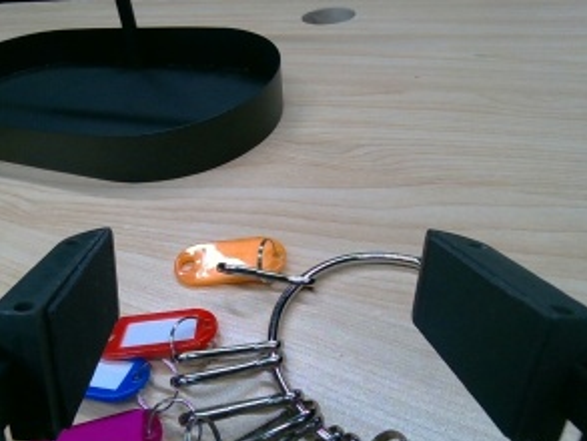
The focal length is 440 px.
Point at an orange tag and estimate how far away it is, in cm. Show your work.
Location: (257, 253)
Opposite edges: (174, 266), (284, 256)
Size in pixels = sqrt((284 - 174)**2 + (266 - 256)**2) = 110 px
True size ~ 4.7 cm
Depth = focal length * true size / size in pixels = 440 * 4.7 / 110 = 18.8 cm
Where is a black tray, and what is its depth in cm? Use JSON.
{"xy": [113, 105], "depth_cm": 32.4}
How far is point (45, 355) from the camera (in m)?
0.066
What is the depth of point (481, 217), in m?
0.189
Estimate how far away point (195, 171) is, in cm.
24.3
